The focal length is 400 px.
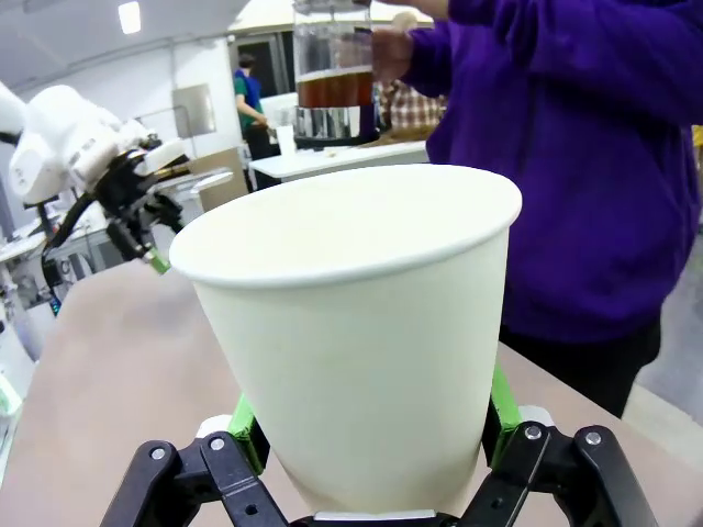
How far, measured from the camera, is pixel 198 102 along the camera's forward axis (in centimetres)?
539.9

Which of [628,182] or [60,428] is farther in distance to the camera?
[60,428]

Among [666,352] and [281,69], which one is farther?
[281,69]

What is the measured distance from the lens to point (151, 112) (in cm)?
511.3

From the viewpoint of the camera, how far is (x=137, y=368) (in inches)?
18.35

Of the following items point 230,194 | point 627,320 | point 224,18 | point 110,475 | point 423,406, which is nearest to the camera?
point 423,406

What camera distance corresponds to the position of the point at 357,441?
0.08 m

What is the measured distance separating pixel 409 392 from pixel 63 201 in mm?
3198

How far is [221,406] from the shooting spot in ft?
1.27

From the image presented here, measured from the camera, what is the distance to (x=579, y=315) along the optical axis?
37.5 cm

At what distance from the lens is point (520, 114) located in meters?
0.37

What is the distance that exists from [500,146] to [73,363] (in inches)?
25.77

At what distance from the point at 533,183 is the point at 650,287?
17.2 cm

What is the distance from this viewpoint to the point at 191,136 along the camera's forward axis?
5.52 meters

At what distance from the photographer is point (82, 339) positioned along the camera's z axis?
0.56 meters

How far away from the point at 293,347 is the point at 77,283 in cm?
96.5

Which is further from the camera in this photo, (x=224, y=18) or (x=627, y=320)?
(x=224, y=18)

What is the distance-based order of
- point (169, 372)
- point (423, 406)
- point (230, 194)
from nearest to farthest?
point (423, 406)
point (169, 372)
point (230, 194)

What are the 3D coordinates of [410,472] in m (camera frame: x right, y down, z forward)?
(0.014, 0.049, 0.089)

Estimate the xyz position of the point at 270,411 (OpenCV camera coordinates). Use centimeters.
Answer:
(-1.8, 3.1, 8.5)

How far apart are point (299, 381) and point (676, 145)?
40.5 cm

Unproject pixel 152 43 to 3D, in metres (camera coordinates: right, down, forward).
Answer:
(-2.975, -3.411, 4.723)

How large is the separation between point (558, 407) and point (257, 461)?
0.31 meters
